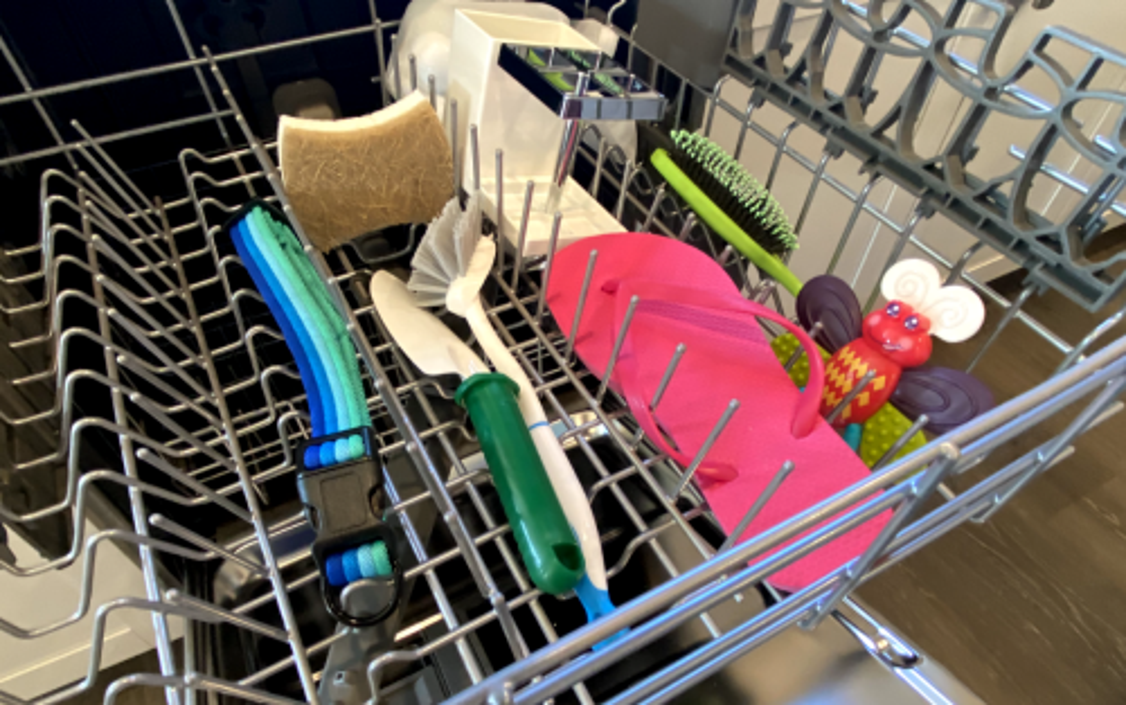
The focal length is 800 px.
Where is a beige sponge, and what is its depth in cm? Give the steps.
Location: (365, 170)
Opposite edges: (287, 188), (449, 152)
Apparent size = √((449 − 287)² + (188 − 152)²) = 166 px
Physical size ≈ 9.2 cm
Distance = focal length × physical size / apparent size = 800 × 9.2 / 166 = 44.3 cm
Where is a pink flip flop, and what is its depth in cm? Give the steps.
Location: (710, 381)
Opposite edges: (588, 242), (859, 552)
Apparent size = √((859 − 588)² + (552 − 242)²) = 412 px
Physical size ≈ 22.3 cm
Distance = focal length × physical size / apparent size = 800 × 22.3 / 412 = 43.3 cm
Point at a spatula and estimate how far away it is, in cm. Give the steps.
Location: (492, 435)
Opposite edges: (388, 273), (577, 582)
Apparent size = √((577 − 388)² + (582 − 273)²) = 362 px
Physical size ≈ 15.9 cm
Distance = focal length × physical size / apparent size = 800 × 15.9 / 362 = 35.1 cm
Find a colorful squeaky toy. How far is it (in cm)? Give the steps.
Location: (895, 345)
Opposite edges: (798, 298), (992, 395)
Apparent size = √((992 − 798)² + (395 − 298)²) = 217 px
Physical size ≈ 10.9 cm
Distance = focal length × physical size / apparent size = 800 × 10.9 / 217 = 40.2 cm
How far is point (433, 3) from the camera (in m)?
0.477
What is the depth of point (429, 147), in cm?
45.1
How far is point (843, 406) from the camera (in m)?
0.409
